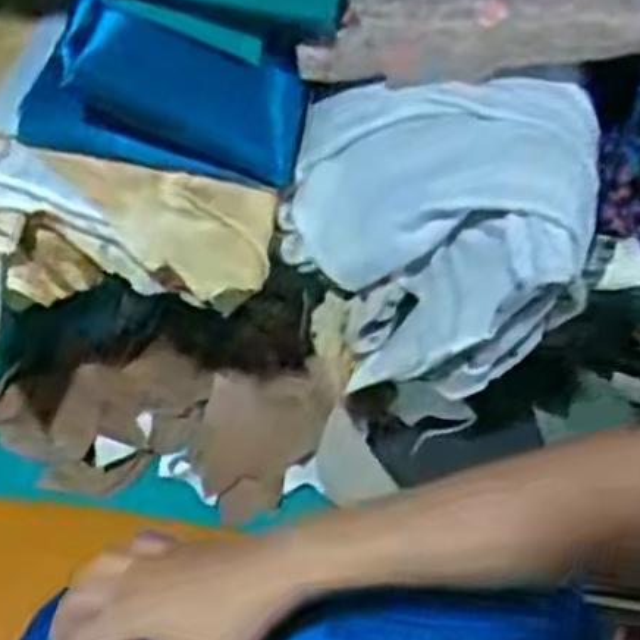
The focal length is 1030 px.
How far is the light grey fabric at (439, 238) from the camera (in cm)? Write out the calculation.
Edges: (452, 83), (452, 400)
Physical size ≈ 19.5 cm
Apparent size = 400 - 83 = 317 px
Depth = focal length · physical size / apparent size = 1030 · 19.5 / 317 = 63.4 cm
